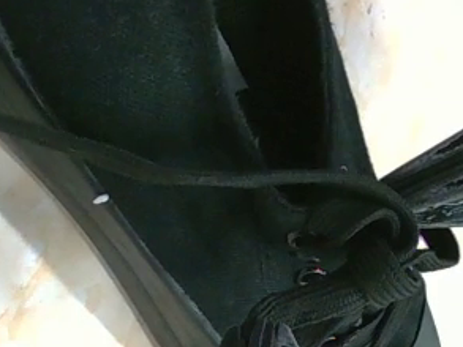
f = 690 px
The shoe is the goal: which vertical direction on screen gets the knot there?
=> up
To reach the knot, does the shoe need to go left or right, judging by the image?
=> right
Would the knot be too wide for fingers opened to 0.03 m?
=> no
